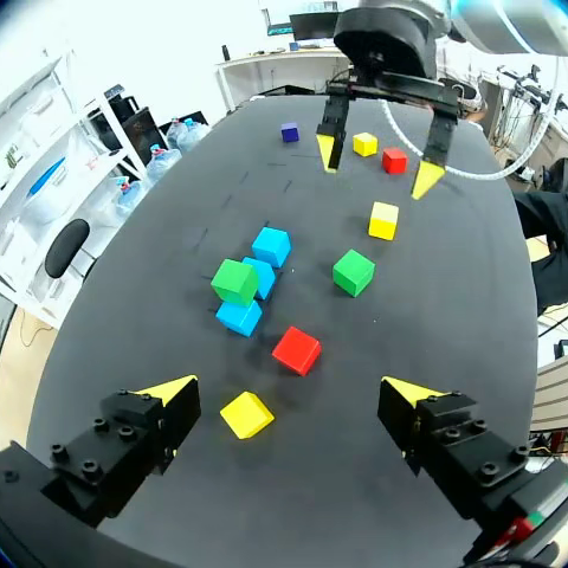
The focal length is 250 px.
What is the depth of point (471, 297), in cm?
22.4
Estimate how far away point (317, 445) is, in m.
0.186
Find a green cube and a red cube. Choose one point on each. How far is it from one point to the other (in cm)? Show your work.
Green cube: at (236, 281), depth ≈ 21.3 cm
Red cube: at (296, 349), depth ≈ 20.5 cm
Difference across the image ≈ 7.8 cm
Depth difference = 21.3 - 20.5 = 0.8 cm
Distance = √(difference across the image² + depth difference²) = √(7.8² + 0.8²) = 7.8 cm
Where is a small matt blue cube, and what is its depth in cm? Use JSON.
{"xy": [265, 271], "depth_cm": 25.1}
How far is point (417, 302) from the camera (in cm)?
23.5
